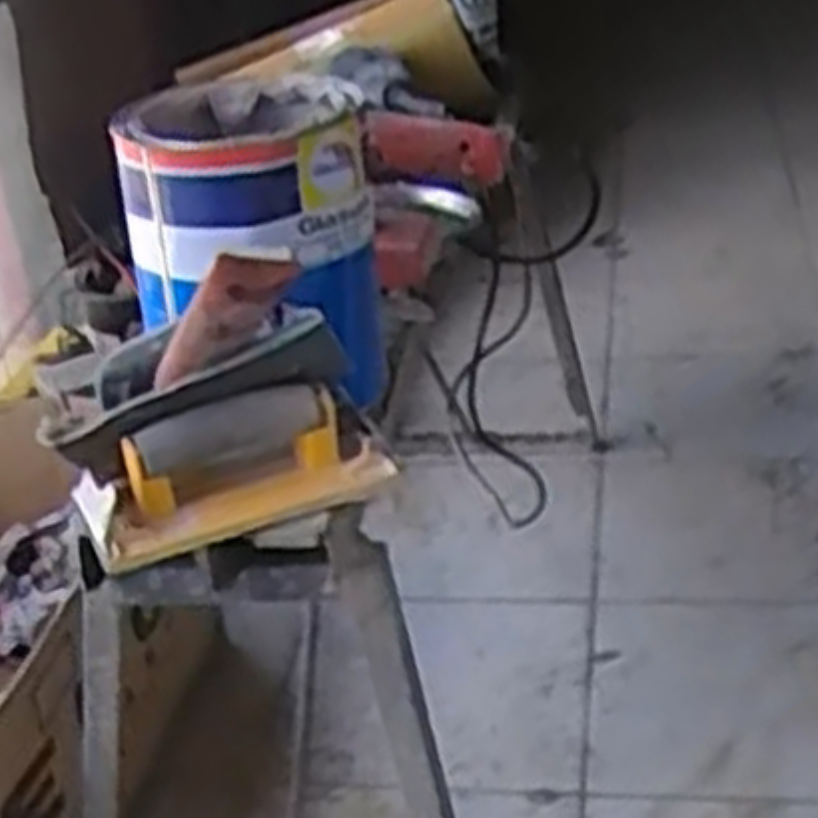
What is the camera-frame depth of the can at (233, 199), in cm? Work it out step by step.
Edges: (353, 84), (353, 401)
Actual size across the line of sight ~ 20.9 cm
Size in pixels = 401 - 84 = 317 px
Focal length ~ 1520 px
Depth = focal length * actual size / size in pixels = 1520 * 20.9 / 317 = 100.2 cm
